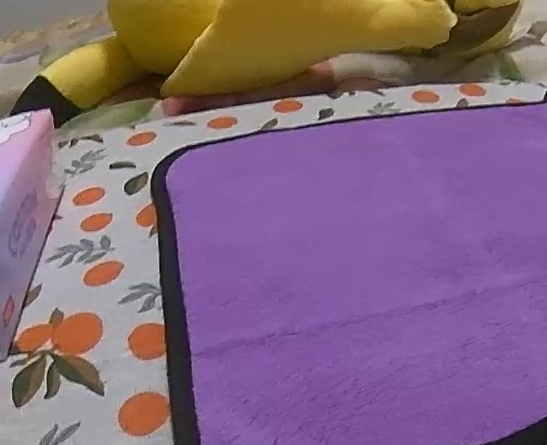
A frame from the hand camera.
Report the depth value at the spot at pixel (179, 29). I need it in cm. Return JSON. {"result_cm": 49.9}
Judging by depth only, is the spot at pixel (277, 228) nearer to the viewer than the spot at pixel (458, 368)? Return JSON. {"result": false}
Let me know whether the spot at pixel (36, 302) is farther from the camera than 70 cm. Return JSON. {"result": false}
